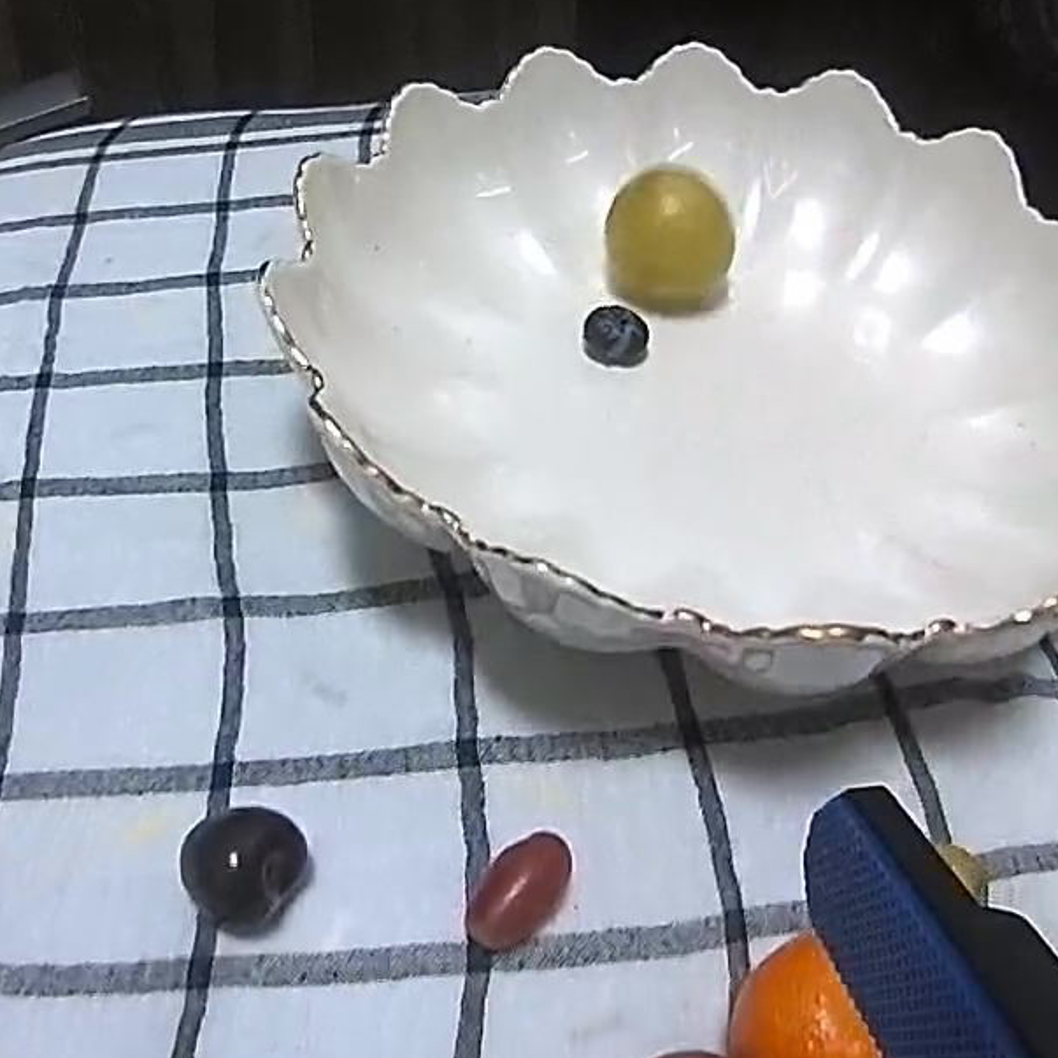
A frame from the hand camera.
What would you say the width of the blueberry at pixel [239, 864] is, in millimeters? 27mm
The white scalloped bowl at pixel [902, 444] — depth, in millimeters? 330mm
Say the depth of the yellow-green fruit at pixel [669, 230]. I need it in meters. 0.358m
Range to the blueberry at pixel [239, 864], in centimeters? 22.8cm
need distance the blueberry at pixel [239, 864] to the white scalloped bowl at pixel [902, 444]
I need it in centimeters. 25.1cm
